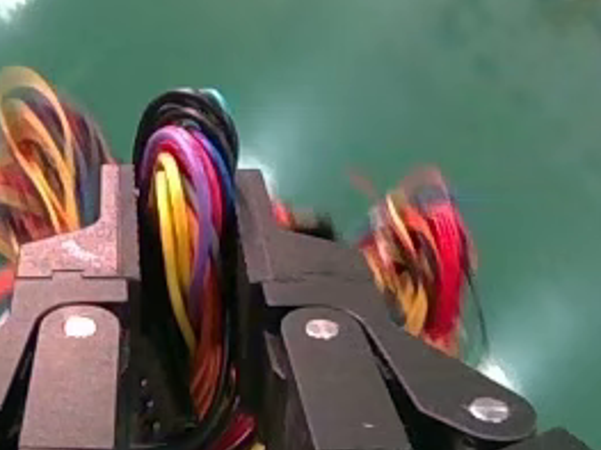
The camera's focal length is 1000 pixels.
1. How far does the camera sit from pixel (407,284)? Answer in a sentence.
It's about 1.4 feet away.
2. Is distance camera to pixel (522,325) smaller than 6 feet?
no
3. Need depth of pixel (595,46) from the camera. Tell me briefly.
12.9 feet.
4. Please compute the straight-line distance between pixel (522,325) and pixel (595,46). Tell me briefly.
Roughly 5.8 feet in a straight line.
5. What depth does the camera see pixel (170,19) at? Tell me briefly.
Approximately 8.4 feet.
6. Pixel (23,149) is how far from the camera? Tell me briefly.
1.4 feet.
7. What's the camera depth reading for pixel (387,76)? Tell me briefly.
Approximately 9.7 feet.
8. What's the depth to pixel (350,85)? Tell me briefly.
Roughly 9.3 feet.
